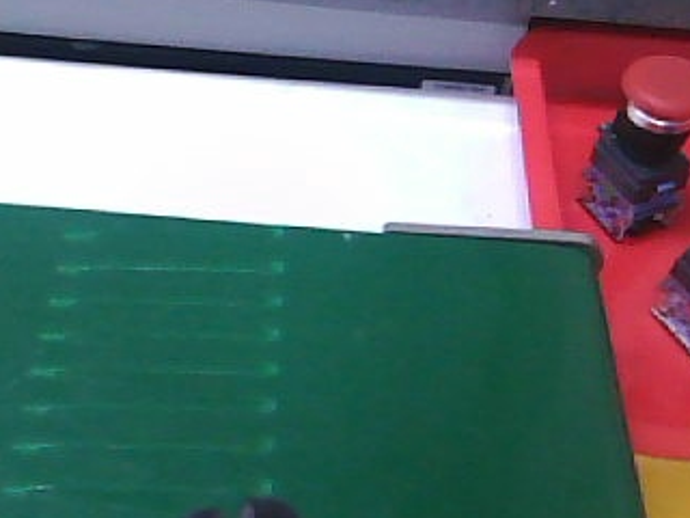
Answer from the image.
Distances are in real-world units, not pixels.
What distance is there between the spot at [402, 486] and the spot at [425, 426]?

2.4 cm

Say which is nearer to the lens: the spot at [522, 50] or the spot at [113, 316].
1. the spot at [522, 50]
2. the spot at [113, 316]

2. the spot at [113, 316]

From where this photo was taken, how far away is the spot at [285, 275]?
1. 56.1 cm
2. 37.4 cm

2. 37.4 cm

Of the two, the spot at [309, 22] and the spot at [402, 486], which is closest to the camera?
1. the spot at [402, 486]
2. the spot at [309, 22]

1. the spot at [402, 486]

How far is the spot at [113, 316] from the spot at [522, 50]?
1. 12.8 cm
2. 27.4 cm

2. 27.4 cm

Estimate how far from the lens the spot at [425, 426] is.
1. 10.8 cm
2. 33.8 cm
3. 19.1 cm

2. 33.8 cm

What depth does the camera see the spot at [484, 406] at?
1. 15.9 cm
2. 50.9 cm
3. 34.5 cm
4. 23.4 cm

3. 34.5 cm

